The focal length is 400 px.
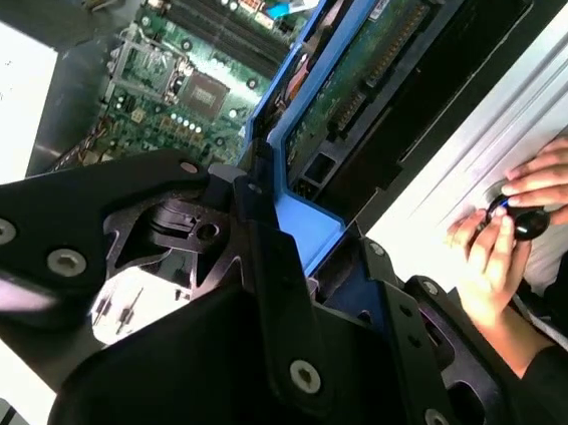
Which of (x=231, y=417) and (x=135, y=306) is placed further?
(x=135, y=306)

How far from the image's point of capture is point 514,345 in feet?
1.945

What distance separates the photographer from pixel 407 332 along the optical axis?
92mm

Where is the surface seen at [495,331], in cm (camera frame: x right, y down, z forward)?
(29.6, 16.7, 56.5)

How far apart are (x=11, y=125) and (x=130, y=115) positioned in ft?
0.491

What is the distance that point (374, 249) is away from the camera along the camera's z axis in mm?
129

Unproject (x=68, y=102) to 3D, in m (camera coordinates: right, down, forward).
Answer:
(-0.181, -0.093, 0.325)

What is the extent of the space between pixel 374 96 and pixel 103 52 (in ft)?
1.054

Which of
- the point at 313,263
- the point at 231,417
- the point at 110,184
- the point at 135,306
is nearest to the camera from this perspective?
the point at 231,417

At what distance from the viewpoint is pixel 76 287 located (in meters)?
0.062

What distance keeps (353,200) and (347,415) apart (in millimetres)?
80

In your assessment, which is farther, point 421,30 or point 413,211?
point 413,211

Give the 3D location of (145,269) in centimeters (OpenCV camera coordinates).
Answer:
(-12.3, 5.0, 34.6)

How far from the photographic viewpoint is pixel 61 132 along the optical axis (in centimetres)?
34.4

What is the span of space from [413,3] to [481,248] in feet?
1.400

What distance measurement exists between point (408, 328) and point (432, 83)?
7.0cm

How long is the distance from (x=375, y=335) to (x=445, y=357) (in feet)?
0.097

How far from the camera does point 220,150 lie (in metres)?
0.449

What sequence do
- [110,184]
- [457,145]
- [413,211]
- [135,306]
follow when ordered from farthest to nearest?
1. [135,306]
2. [413,211]
3. [457,145]
4. [110,184]

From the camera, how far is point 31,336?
63mm

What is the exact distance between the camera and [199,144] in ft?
1.459

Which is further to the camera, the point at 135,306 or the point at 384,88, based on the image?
the point at 135,306

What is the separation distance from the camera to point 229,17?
373mm
